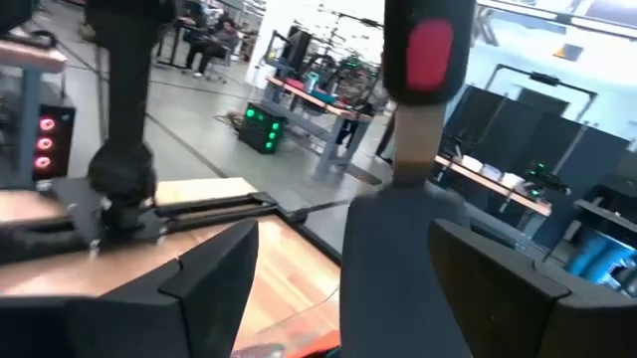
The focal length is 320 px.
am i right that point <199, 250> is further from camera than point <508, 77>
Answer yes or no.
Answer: no
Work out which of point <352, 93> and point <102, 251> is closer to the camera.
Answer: point <102, 251>
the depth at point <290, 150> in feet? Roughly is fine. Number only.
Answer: 14
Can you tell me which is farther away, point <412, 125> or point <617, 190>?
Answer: point <617, 190>
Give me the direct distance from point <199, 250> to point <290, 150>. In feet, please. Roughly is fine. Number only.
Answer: 13
